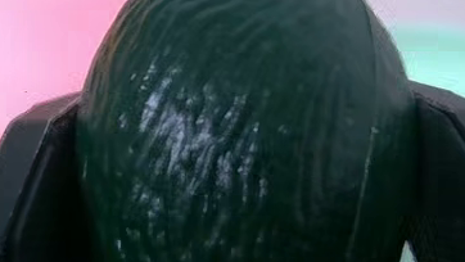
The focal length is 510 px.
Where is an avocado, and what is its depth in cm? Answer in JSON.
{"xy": [247, 135], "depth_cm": 6.3}
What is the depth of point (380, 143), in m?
0.070
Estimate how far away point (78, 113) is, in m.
0.080
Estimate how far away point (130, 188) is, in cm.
6.5
